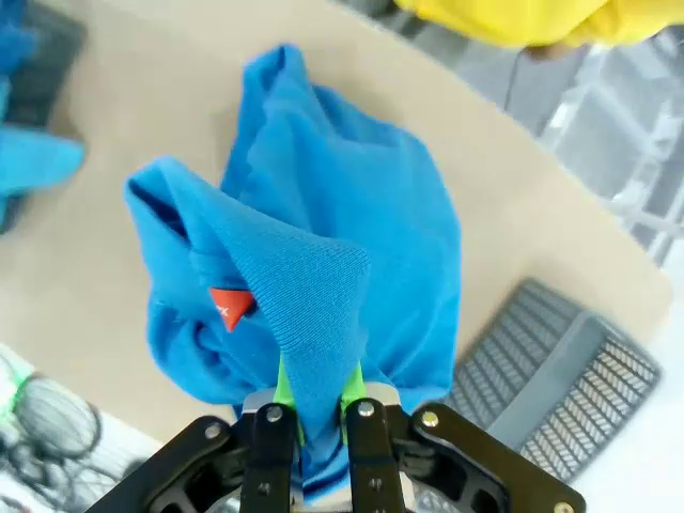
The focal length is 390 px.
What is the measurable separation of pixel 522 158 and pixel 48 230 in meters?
0.559

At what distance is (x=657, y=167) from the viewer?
117.6 centimetres

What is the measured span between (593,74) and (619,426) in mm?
1292

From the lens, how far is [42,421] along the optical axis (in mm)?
609

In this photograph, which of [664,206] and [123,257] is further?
[664,206]

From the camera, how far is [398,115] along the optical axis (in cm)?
36.8

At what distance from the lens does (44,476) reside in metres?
0.666

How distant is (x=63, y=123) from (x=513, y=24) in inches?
21.10

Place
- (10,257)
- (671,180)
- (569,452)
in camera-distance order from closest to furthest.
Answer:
(10,257) → (569,452) → (671,180)

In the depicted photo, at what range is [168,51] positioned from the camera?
326mm

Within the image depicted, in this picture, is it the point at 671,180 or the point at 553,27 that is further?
the point at 671,180

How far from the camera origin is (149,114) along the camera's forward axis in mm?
346

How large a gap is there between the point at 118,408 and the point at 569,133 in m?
1.545

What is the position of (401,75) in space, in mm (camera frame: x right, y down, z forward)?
(59, -192, 354)

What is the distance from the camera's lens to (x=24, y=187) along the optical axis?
0.289m

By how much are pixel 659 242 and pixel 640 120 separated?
0.617 m

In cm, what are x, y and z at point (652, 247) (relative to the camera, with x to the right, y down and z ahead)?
(149.1, -9.6, 144.5)

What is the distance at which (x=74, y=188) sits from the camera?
36.1 centimetres

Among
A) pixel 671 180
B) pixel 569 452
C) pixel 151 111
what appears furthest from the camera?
pixel 671 180

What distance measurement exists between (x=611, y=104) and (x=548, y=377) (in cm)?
129.5

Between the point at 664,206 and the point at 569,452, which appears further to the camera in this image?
the point at 664,206

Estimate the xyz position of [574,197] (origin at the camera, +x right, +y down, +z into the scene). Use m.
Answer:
(0.281, -0.085, 0.408)

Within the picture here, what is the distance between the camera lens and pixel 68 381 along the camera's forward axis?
44.1 cm
